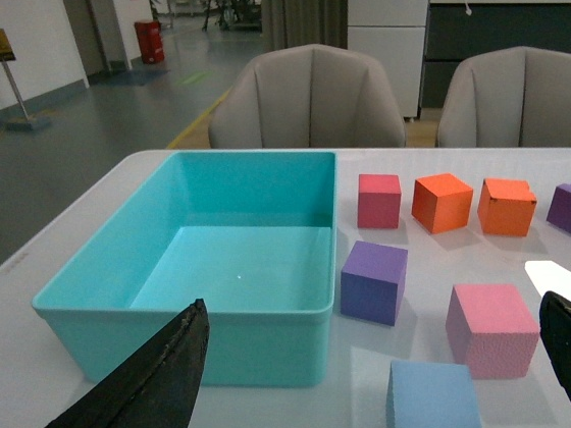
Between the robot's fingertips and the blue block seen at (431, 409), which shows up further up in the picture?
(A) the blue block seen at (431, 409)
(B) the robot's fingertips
B
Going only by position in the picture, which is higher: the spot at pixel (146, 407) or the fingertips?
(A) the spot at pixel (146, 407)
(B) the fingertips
B
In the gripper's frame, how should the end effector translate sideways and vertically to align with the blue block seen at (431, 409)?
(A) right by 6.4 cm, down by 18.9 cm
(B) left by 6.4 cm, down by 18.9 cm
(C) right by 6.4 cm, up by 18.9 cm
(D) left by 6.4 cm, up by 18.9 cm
A
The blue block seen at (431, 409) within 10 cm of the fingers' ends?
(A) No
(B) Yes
A
